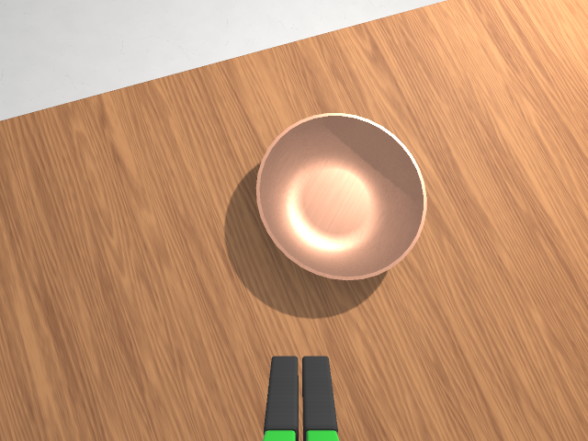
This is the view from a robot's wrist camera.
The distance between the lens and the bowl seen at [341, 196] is 0.352 m.
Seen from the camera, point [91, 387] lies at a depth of 0.288 m.
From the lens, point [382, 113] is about 0.385 m away.
